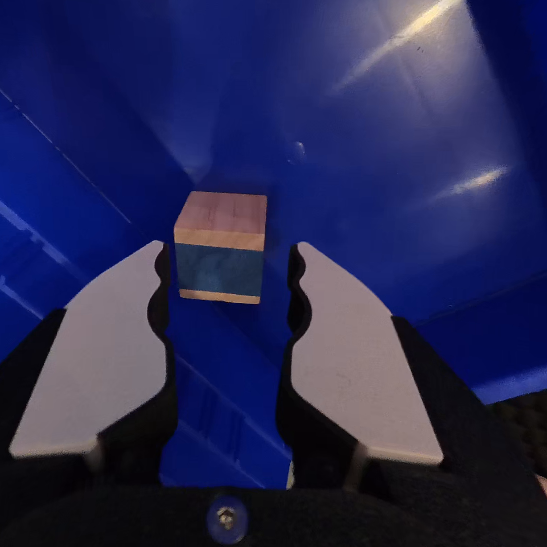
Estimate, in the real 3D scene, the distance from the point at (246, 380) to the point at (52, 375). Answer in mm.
About 158mm.

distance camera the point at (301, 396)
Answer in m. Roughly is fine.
About 0.07m.

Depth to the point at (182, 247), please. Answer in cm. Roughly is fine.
About 15cm.

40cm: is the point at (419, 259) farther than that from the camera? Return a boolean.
False

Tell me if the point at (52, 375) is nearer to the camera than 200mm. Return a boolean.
True

